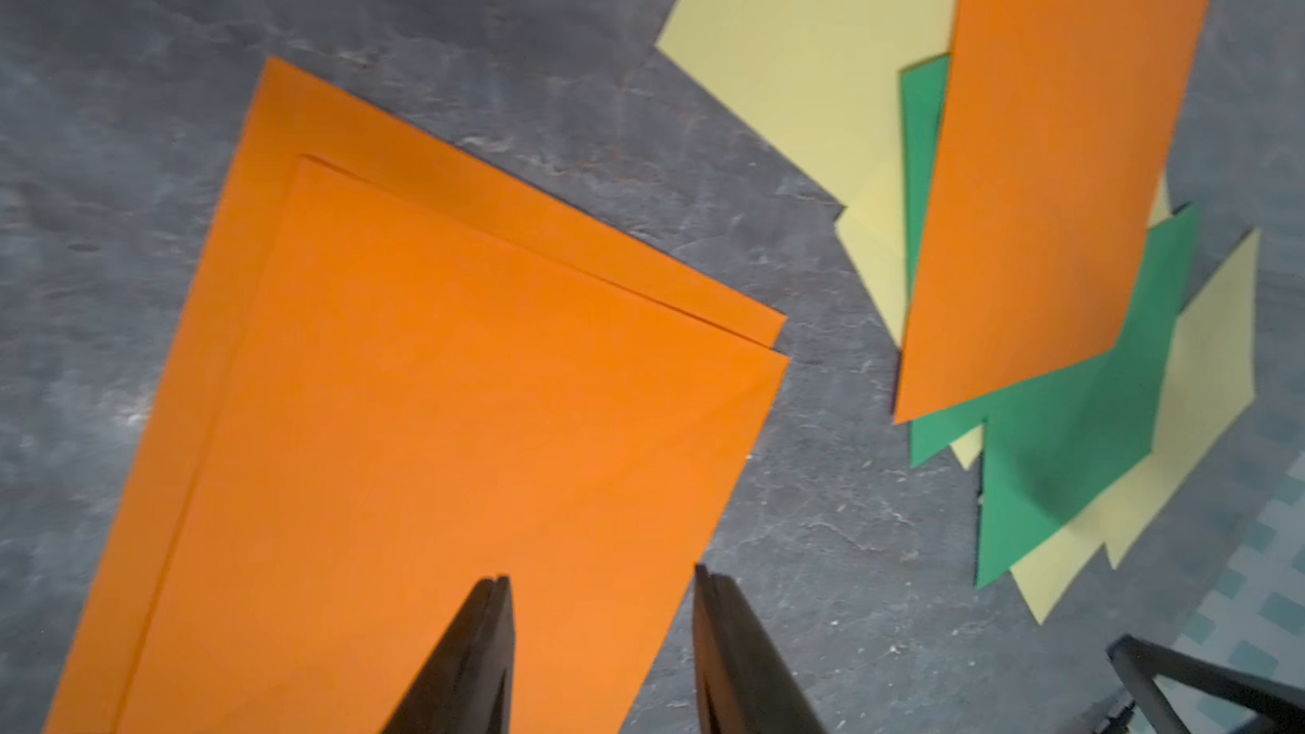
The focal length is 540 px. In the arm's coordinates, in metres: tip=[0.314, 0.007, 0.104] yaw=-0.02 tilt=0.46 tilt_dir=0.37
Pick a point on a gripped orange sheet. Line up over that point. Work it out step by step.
Gripped orange sheet: at (478, 417)
Going straight down, the gripper lands at: (479, 398)
Offset right in the image ≈ -0.001 m
Offset up in the image ≈ -0.006 m
Image right, in the arm's axes = (cos(yaw), sin(yaw)) = (cos(-0.02), sin(-0.02)) = (1.000, -0.020)
Image up, in the arm's axes = (-sin(yaw), cos(yaw)) = (0.020, 1.000)
Move = offset right × image right + offset up × image up = -0.001 × (1.000, -0.020) + (-0.006) × (0.020, 1.000) = (-0.001, -0.006) m
Target = tip + move = (0.314, 0.007) + (-0.001, -0.006) = (0.313, 0.001) m
Length of the move = √((-0.001)² + (-0.006)²) = 0.006 m
Lined up already (within 0.02 m)? 0.006 < 0.02, so yes
